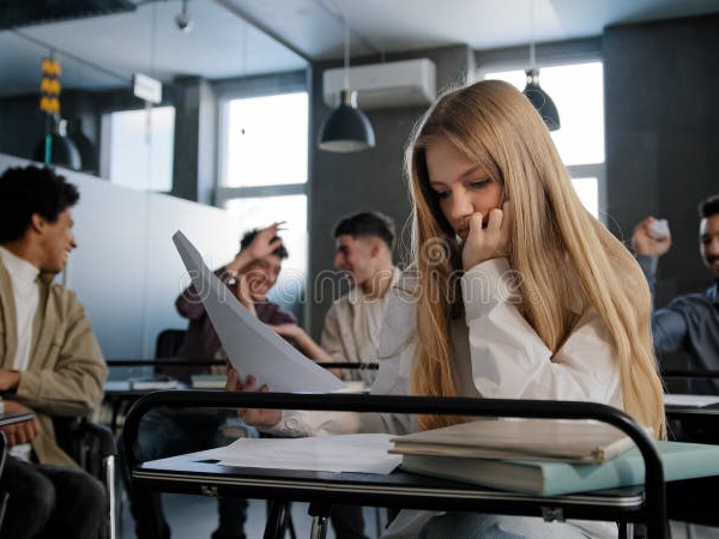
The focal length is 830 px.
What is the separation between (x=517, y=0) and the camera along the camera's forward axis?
5.62 metres

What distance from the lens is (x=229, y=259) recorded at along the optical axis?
18.7 feet

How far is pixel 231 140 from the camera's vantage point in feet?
18.7

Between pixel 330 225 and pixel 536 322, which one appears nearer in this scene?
pixel 536 322

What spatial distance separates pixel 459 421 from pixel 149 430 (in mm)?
1731

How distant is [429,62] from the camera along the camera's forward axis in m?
6.14

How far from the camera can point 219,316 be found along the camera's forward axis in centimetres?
110

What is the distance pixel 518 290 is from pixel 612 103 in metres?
4.88

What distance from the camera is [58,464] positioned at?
2578 millimetres

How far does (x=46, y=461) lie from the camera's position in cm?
256

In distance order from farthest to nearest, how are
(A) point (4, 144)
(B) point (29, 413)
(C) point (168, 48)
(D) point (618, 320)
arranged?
(C) point (168, 48), (A) point (4, 144), (B) point (29, 413), (D) point (618, 320)

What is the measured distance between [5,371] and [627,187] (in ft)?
14.5

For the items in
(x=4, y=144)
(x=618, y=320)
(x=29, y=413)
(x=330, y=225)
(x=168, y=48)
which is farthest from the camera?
(x=330, y=225)

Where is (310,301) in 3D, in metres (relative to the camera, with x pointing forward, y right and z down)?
(6.53, -0.38, 0.25)

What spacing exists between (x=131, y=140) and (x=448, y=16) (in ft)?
7.78

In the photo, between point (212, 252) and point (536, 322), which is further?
point (212, 252)

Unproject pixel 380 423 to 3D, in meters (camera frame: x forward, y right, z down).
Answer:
(1.42, 0.04, 0.26)

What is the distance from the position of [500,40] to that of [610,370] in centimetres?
515

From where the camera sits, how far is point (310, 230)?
253 inches

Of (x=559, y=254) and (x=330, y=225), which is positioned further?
(x=330, y=225)

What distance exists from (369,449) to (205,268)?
1.02 feet

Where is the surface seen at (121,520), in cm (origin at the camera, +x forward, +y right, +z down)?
(372, -106, 112)

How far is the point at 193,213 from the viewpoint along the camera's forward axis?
5.49m
